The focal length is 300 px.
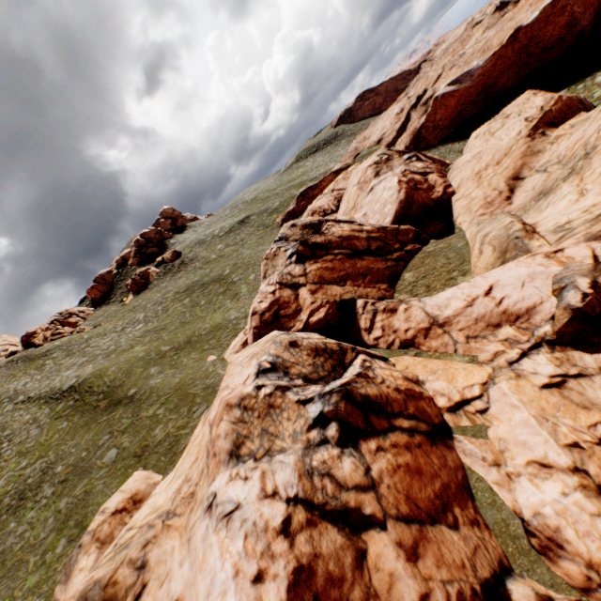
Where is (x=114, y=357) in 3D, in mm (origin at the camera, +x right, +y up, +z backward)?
(-22467, -6848, -36219)

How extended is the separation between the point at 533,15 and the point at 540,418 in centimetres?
5028

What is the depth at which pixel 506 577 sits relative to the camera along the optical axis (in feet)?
29.3

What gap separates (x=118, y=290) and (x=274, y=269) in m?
52.6

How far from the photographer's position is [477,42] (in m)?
47.5

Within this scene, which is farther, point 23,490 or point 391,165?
point 391,165

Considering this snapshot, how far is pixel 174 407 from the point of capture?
24406 millimetres

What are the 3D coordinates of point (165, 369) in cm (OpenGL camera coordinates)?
(-1336, -684, -2978)

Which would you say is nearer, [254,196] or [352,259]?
[352,259]

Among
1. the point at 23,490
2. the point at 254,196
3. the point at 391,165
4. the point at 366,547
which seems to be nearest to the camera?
the point at 366,547

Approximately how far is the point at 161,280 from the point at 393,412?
55278mm

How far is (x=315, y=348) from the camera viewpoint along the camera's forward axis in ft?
51.8

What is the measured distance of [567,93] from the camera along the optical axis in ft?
108

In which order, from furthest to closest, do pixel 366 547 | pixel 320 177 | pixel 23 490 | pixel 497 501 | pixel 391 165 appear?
1. pixel 320 177
2. pixel 391 165
3. pixel 23 490
4. pixel 497 501
5. pixel 366 547

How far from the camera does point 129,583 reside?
1237 centimetres

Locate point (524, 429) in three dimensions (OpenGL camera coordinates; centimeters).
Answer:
(846, -488, -1135)

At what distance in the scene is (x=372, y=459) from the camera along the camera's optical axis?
10.4 meters

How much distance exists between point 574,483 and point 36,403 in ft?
151

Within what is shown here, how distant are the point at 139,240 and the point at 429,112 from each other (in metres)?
60.1

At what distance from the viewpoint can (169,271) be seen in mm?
58094

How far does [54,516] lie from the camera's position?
20984 mm

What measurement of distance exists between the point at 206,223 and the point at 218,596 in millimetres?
74630

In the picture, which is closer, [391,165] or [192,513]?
[192,513]
